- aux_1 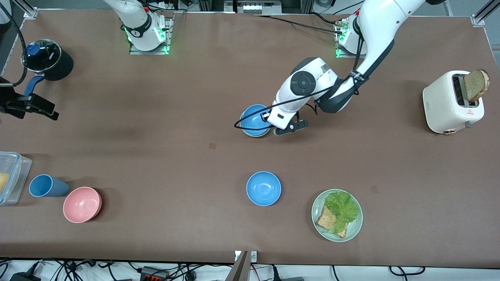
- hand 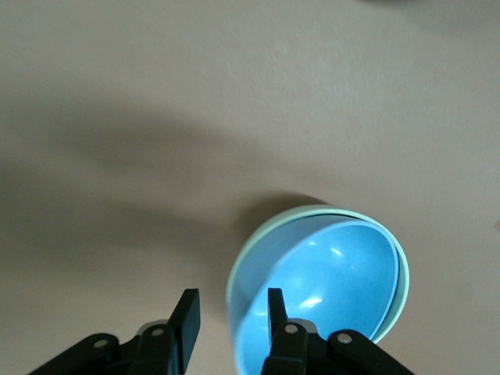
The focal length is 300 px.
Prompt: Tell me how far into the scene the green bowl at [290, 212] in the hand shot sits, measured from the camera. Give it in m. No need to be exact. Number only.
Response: 0.22

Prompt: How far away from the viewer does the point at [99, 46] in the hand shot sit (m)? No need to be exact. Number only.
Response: 0.21

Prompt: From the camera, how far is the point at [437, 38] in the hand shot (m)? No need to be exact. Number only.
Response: 0.23

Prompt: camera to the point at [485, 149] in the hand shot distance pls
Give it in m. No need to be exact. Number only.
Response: 0.26

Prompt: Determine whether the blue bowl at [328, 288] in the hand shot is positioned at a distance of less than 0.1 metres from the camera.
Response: no

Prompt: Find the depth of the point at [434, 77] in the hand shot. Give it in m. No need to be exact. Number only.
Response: 0.24

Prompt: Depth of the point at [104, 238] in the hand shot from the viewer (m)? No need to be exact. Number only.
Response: 0.25

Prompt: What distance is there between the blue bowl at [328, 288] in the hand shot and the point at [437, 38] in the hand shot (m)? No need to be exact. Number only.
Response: 0.21

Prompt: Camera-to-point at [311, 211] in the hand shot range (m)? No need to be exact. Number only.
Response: 0.21

